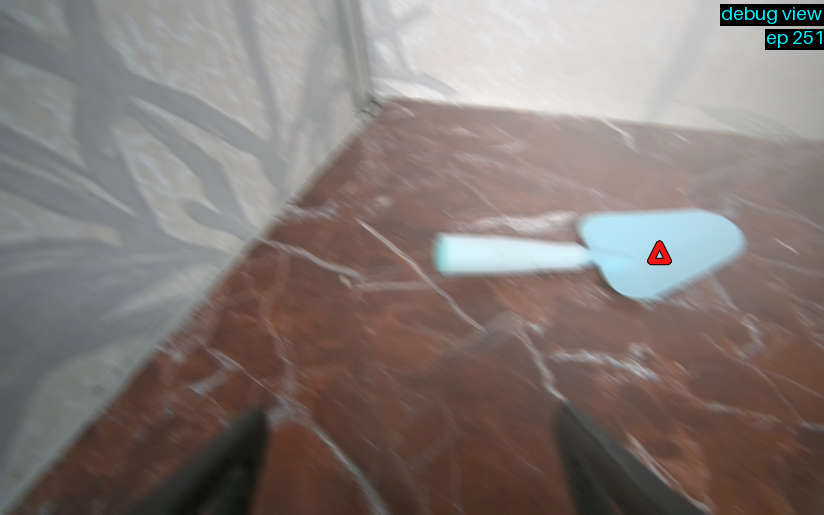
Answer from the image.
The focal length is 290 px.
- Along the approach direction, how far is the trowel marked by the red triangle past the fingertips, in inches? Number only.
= 5
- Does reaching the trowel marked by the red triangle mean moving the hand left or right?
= right
